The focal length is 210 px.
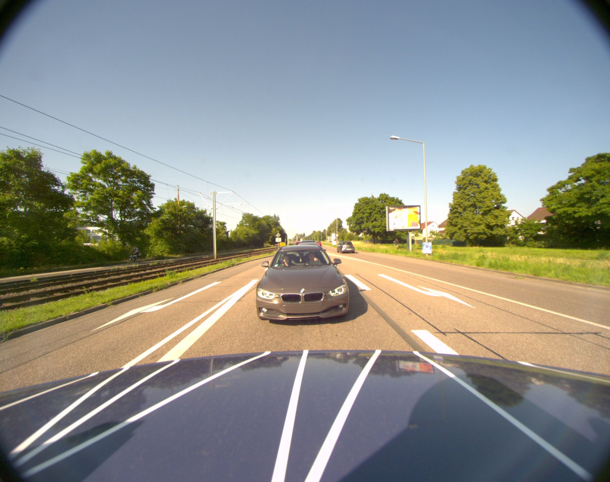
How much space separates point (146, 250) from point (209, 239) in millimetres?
14383

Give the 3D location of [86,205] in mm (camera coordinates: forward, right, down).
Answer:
(20034, -20522, -3583)

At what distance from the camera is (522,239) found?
36994 mm

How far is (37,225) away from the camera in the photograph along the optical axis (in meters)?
16.0

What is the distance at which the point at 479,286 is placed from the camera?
25.1ft

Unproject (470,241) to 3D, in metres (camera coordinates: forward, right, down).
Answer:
(39.32, 30.21, -0.40)

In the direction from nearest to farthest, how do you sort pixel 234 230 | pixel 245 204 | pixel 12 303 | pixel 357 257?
1. pixel 12 303
2. pixel 357 257
3. pixel 245 204
4. pixel 234 230

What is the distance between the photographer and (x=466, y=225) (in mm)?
37267

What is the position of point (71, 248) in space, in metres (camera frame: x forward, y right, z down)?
(19.05, -20.90, 0.49)

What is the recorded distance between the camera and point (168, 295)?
24.7ft

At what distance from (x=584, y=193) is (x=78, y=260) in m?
51.0

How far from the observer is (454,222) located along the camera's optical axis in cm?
3982

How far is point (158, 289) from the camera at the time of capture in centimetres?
798

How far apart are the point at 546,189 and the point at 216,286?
4221 cm

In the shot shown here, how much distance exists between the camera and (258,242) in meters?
74.0

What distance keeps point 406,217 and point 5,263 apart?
33.6 meters

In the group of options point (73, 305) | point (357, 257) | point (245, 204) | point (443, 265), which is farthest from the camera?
point (245, 204)

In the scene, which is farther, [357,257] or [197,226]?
[197,226]

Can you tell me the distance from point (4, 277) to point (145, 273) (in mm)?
9168

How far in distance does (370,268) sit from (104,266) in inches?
944

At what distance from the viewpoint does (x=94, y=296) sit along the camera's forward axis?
301 inches

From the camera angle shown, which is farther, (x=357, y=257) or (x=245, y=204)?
(x=245, y=204)

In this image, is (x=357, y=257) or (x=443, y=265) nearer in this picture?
(x=443, y=265)
